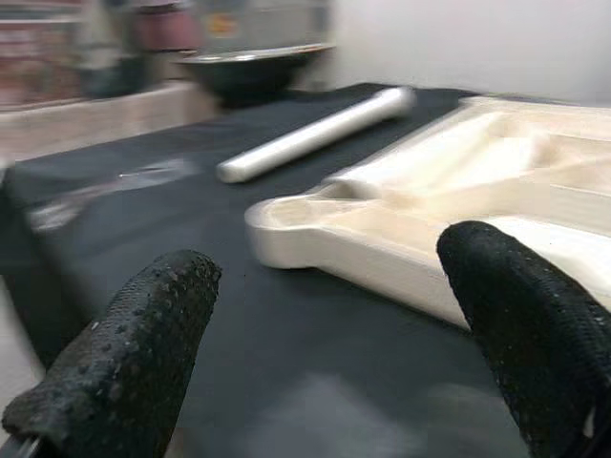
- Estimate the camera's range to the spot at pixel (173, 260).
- Maybe 3.5 in.
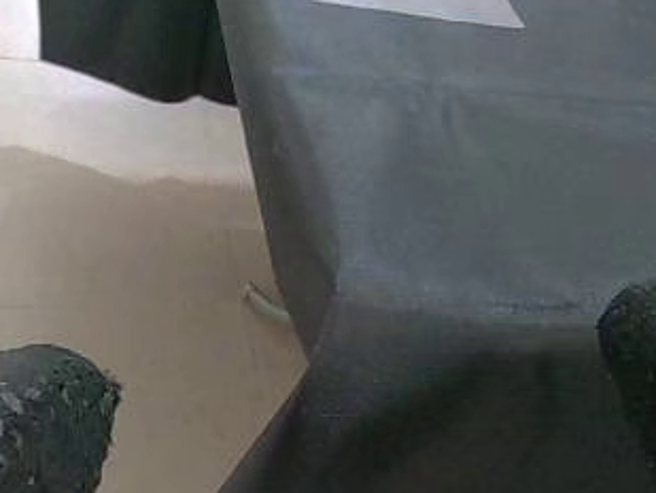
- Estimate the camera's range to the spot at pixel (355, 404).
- Maybe 5.6 in.
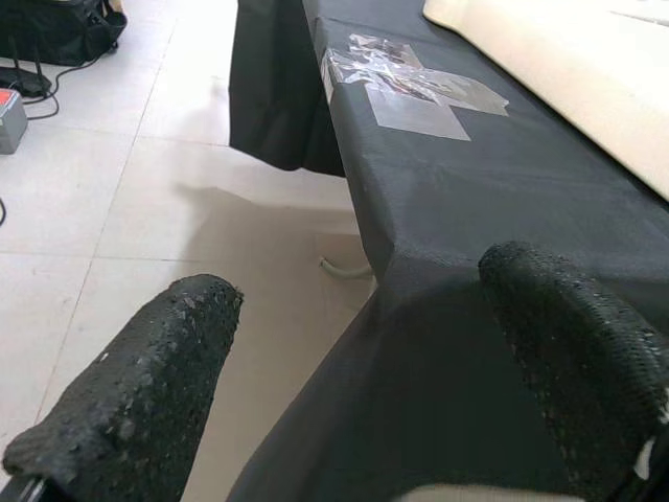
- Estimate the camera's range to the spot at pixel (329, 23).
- Maybe 13.8 in.
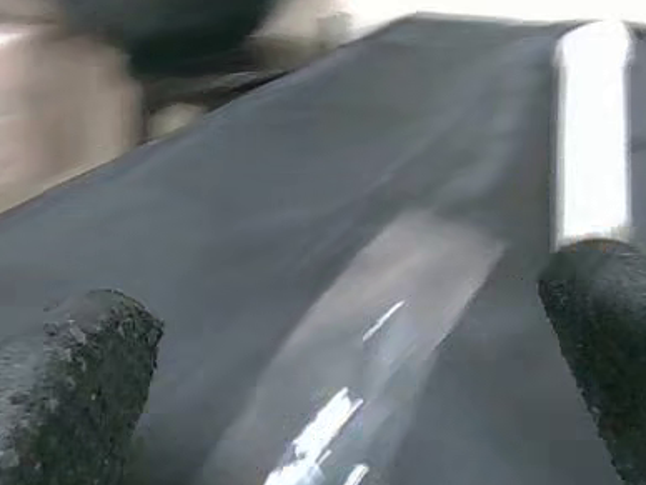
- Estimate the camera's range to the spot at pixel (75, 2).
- Maybe 30.7 in.
